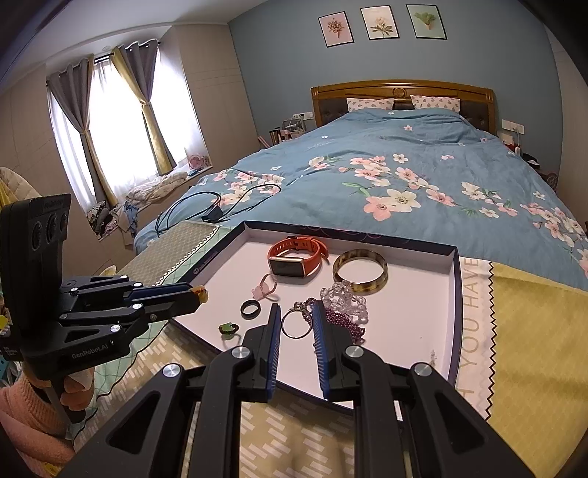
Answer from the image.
The distance from the camera to the spot at pixel <215, 148> is 225.2 cm.
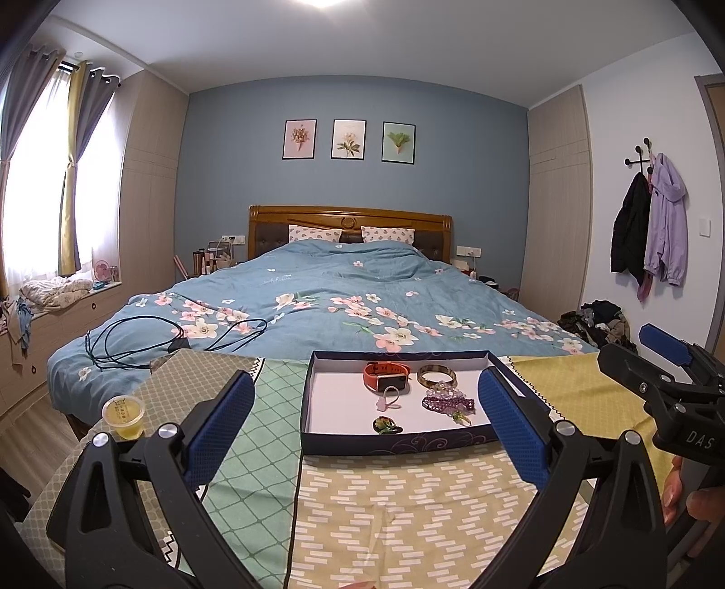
The distance from the camera to the spot at pixel <596, 345> is 120.9 cm.
